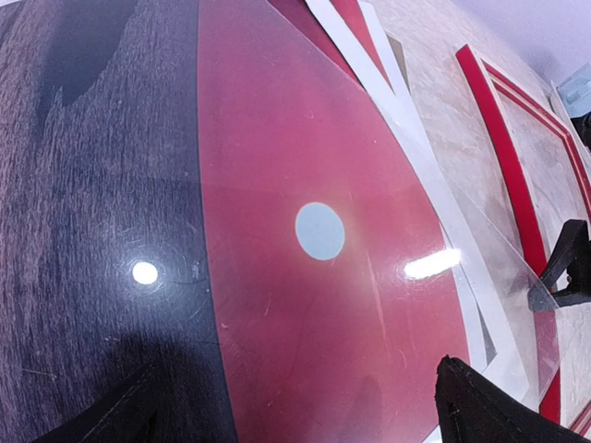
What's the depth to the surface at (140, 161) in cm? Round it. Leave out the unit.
12
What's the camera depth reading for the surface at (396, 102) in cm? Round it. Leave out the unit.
20
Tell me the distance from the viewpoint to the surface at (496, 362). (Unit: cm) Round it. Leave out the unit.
17
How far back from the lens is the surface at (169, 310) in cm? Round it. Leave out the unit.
11
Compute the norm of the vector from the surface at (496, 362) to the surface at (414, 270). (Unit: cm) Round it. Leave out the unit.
9
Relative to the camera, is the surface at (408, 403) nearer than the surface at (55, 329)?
No.
